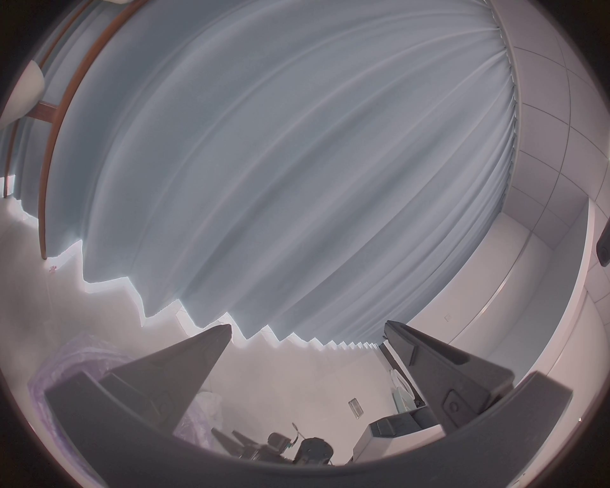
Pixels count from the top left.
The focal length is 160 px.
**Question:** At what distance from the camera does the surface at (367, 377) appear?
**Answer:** 105 cm

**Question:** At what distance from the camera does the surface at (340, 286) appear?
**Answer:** 66 cm

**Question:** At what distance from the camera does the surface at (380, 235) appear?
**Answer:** 60 cm

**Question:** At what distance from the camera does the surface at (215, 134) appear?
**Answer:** 27 cm

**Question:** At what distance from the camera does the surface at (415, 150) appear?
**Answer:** 44 cm

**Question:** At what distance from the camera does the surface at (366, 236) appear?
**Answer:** 49 cm

